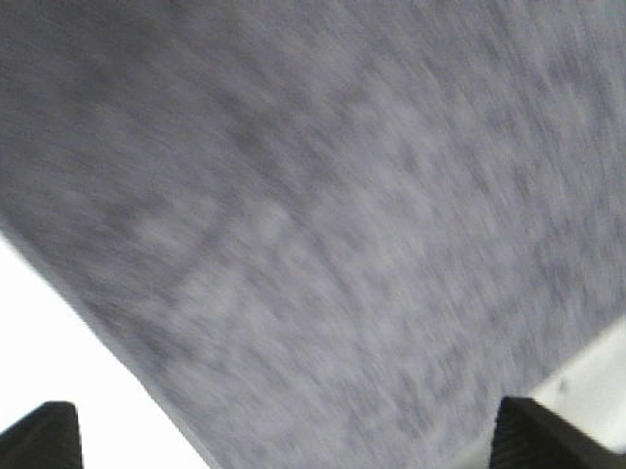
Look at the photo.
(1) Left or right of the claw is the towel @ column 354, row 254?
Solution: Right.
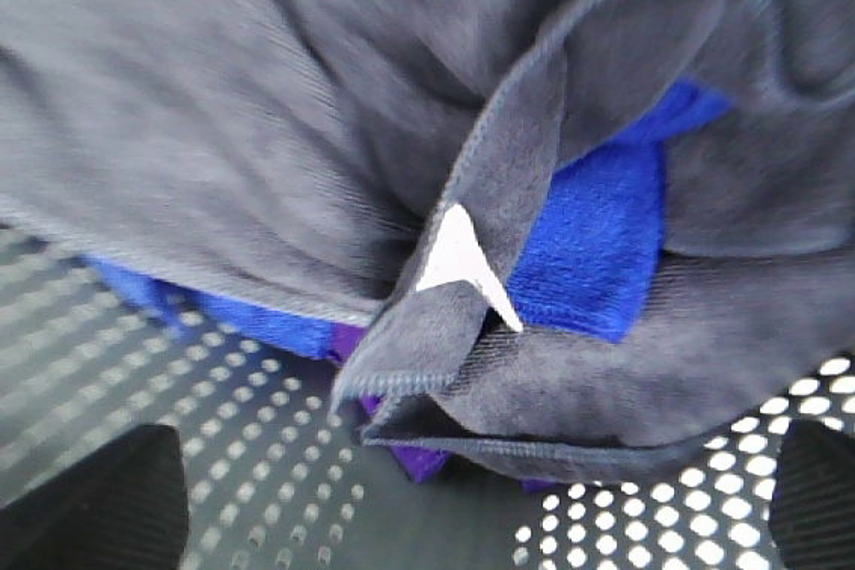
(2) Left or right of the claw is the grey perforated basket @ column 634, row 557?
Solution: Right.
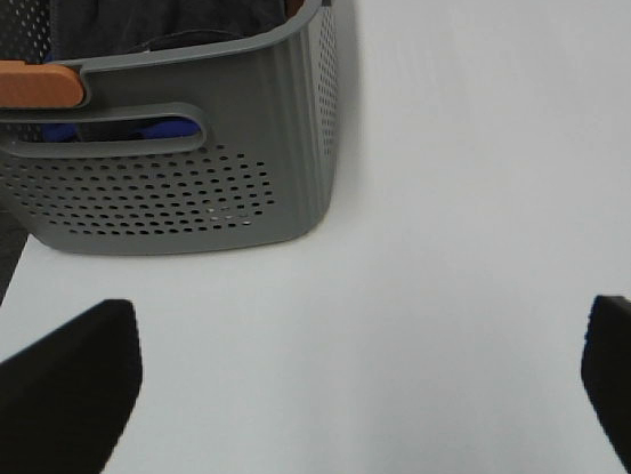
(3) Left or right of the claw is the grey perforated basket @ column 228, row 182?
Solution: Left.
